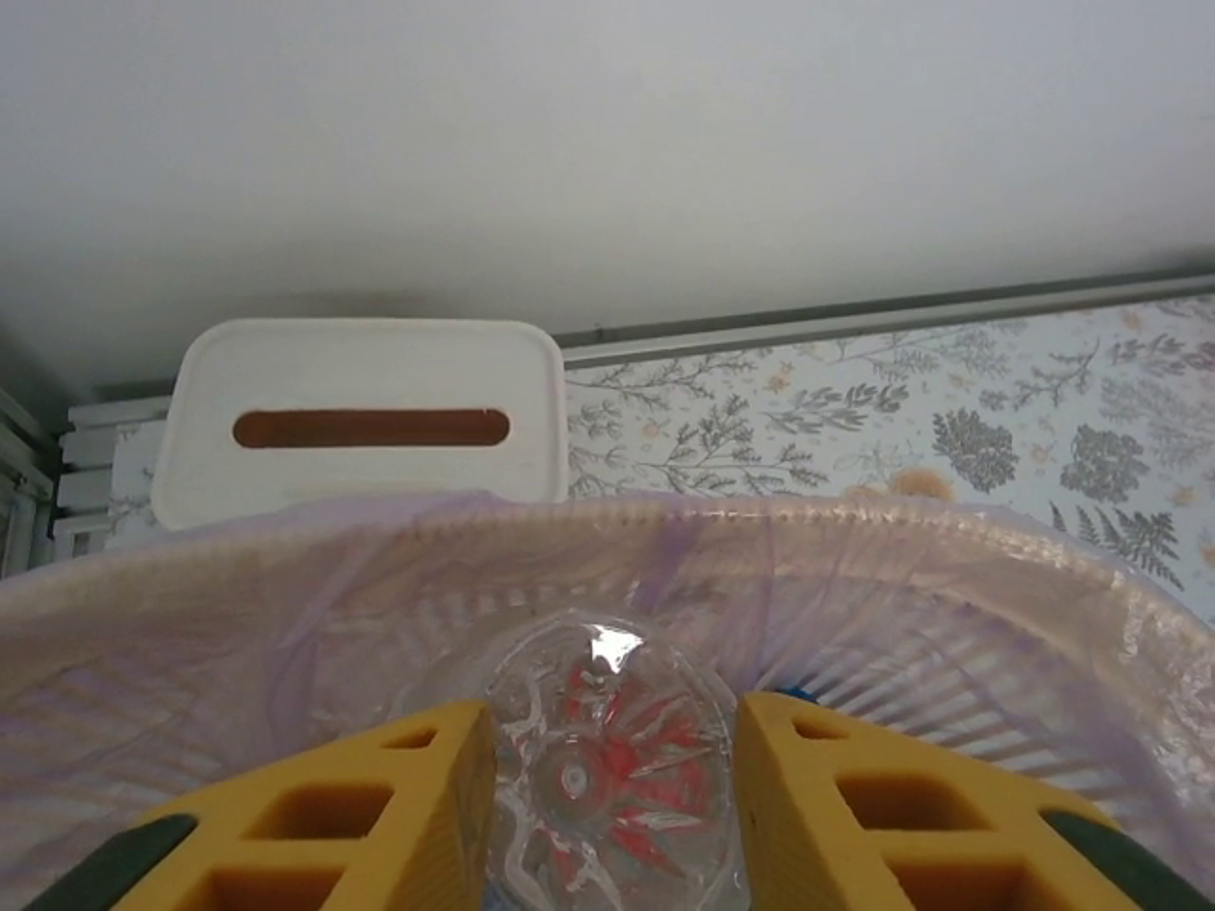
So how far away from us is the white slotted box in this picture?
Maybe 366mm.

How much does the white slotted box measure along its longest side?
Approximately 189mm.

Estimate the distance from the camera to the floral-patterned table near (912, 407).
The depth is 510mm.

